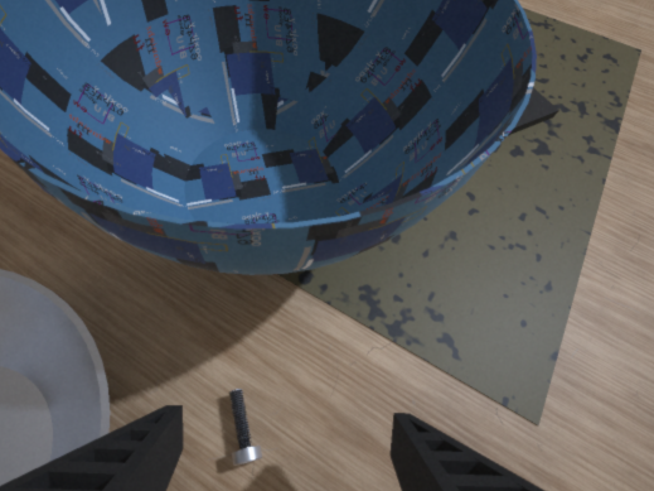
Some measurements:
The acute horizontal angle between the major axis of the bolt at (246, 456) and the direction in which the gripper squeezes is 74°.
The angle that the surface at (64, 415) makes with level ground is 41°.
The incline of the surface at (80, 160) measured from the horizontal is 63°.
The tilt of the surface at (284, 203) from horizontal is 0°.
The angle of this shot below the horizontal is 58°.
